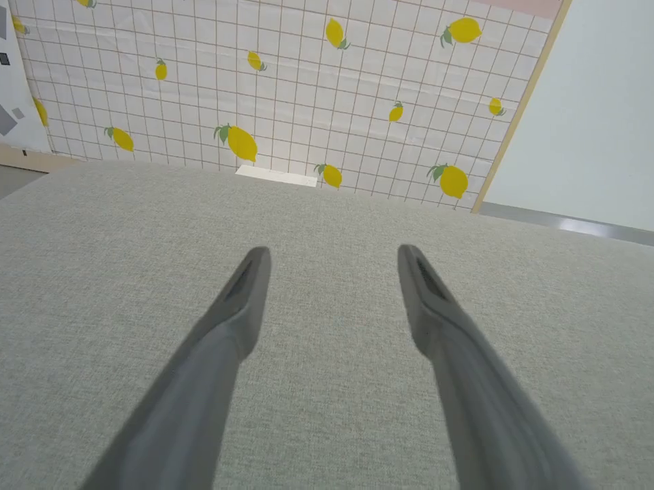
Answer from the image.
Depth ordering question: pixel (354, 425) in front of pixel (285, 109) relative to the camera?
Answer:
yes
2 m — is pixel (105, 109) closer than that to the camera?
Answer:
yes
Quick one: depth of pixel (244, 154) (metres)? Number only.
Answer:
0.894
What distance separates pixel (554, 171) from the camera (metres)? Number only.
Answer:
1.051
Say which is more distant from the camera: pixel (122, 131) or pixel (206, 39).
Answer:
pixel (122, 131)
